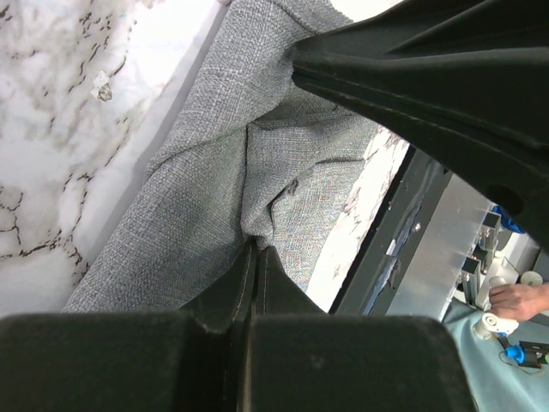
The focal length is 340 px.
Estimate how far from the lens the spot at x=40, y=250 is. A rough figure will do.
9 centimeters
Q: distance between the spot at x=346, y=243 and the spot at x=324, y=256? A rough figure will do.
3 centimeters
Determine the distance from the spot at x=75, y=184 to the spot at x=460, y=224. A rough figure will do.
56 centimeters
Estimate the extra distance from the camera to the spot at x=381, y=231 compared with the spot at x=464, y=81. A rough figure will do.
22 centimeters
Please report the distance between the lens and the spot at x=324, y=256. A rough figure will do.
22 centimeters
Estimate the camera's range to the spot at x=460, y=224. A rough figure will do.
54 centimeters
distance camera the spot at x=346, y=243
A rough figure will do.
24 centimeters
